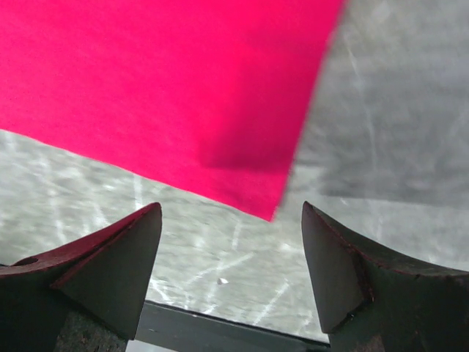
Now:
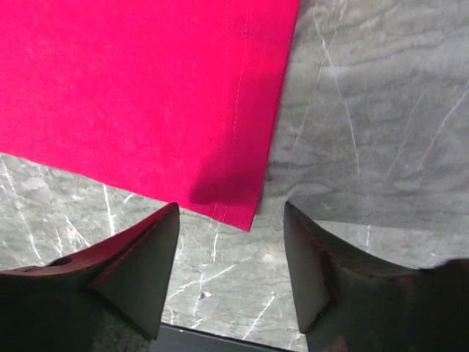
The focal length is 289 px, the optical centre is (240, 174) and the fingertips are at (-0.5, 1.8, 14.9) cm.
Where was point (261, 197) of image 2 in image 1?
[284, 191]
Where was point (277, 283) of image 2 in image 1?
[291, 271]
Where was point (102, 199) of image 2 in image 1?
[133, 188]
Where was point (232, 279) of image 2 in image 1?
[249, 266]
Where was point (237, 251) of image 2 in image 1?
[256, 240]
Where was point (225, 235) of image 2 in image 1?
[246, 225]
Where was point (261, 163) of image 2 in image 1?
[287, 160]
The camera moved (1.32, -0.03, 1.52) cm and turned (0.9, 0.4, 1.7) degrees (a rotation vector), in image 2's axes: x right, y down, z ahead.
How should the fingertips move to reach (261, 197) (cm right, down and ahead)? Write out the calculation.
Match in image 1: (284, 191)
Lens distortion: small
With the camera's turn undone = (284, 191) rotated by (-0.9, -0.4, -1.7) degrees = (283, 194)
Parallax in x = 283 − 261 = 22 px
Pixels from centre = 283 − 240 = 43 px
Depth = (focal length × move right − pixels from centre × move ahead) ÷ parallax = (289 × 1.32 − 43 × 1.52) ÷ 22 = (381.48 − 65.36) ÷ 22 = 316.12 ÷ 22 = 14.4 cm
Right of the camera = (x − centre x) × depth ÷ focal length = (261 − 240) × 14.4 ÷ 289 = 1.0 cm
Down from the camera = (y − centre y) × depth ÷ focal length = (197 − 174) × 14.4 ÷ 289 = 1.1 cm
From the fingertips = (right, down, depth) − fingertips = (1.0, 1.1, 14.4) − (-0.5, 1.8, 14.9) = (1.5, -0.7, -0.5) cm
Would the fingertips close on that exact spot? yes
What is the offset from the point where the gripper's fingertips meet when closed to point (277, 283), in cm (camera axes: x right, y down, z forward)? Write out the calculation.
Match in image 1: (291, 271)
Lens distortion: small
With the camera's turn undone = (291, 271) rotated by (-0.9, -0.4, -1.7) degrees = (292, 274)
Parallax in x = 292 − 277 = 15 px
Pixels from centre = 292 − 240 = 52 px
Depth = (focal length × move right − pixels from centre × move ahead) ÷ parallax = (289 × 1.32 − 52 × 1.52) ÷ 15 = (381.48 − 79.04) ÷ 15 = 302.44 ÷ 15 = 20.2 cm
Right of the camera = (x − centre x) × depth ÷ focal length = (277 − 240) × 20.2 ÷ 289 = 2.6 cm
Down from the camera = (y − centre y) × depth ÷ focal length = (283 − 174) × 20.2 ÷ 289 = 7.6 cm
From the fingertips = (right, down, depth) − fingertips = (2.6, 7.6, 20.2) − (-0.5, 1.8, 14.9) = (3.1, 5.8, 5.3) cm
Would the fingertips close on that exact spot? no
